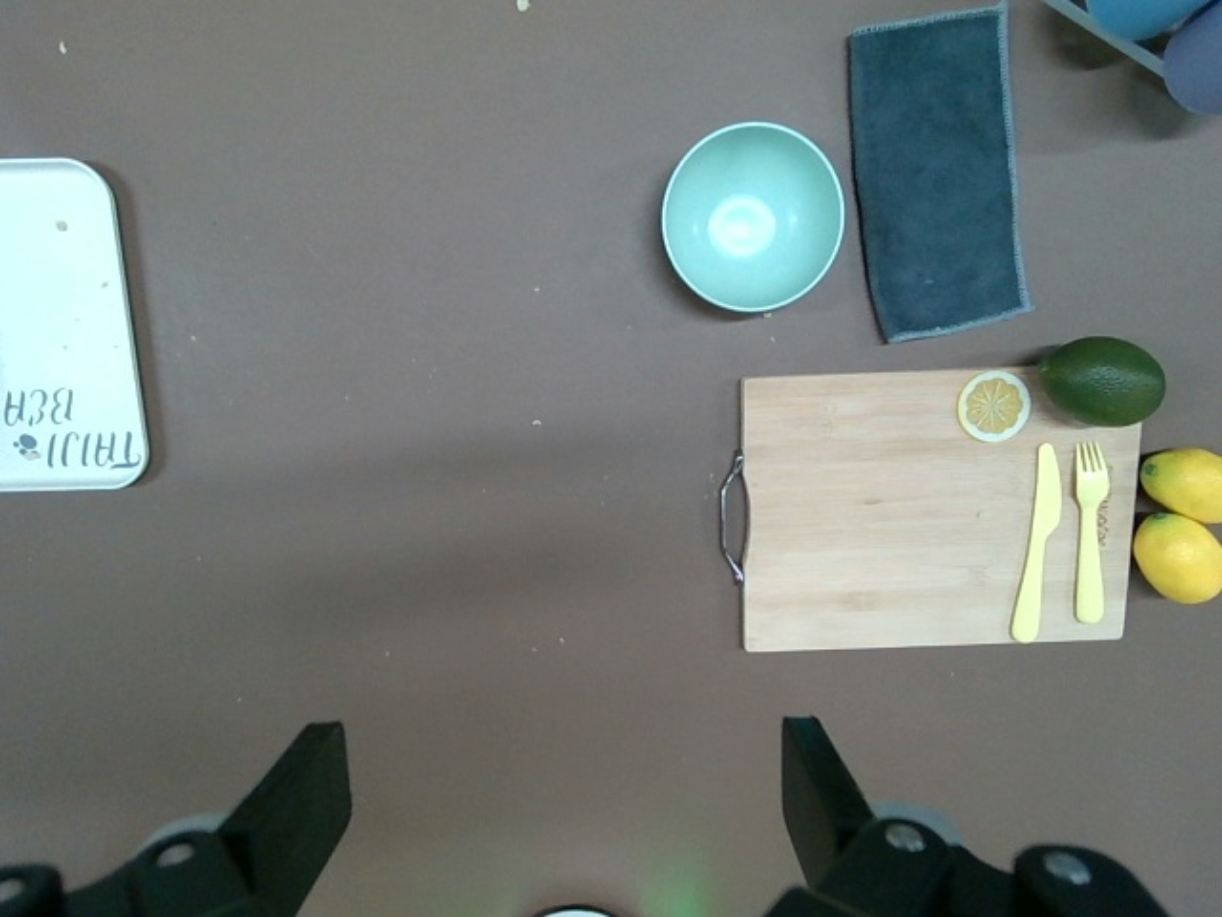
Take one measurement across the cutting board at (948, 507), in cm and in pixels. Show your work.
Actual span ≈ 32.3 cm
Edges: (749, 514), (1132, 501)
Span in the image = √((1132 − 749)² + (514 − 501)²) = 383 px
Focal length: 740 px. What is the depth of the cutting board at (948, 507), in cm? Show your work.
Depth = focal length × actual span ÷ span in the image = 740 × 32.3 ÷ 383 = 62.4 cm
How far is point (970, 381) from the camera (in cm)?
59.8
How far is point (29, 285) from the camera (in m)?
0.60
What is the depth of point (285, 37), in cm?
56.2
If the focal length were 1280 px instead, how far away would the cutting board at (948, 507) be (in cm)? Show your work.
Depth = focal length × actual span ÷ span in the image = 1280 × 32.3 ÷ 383 = 107.9 cm
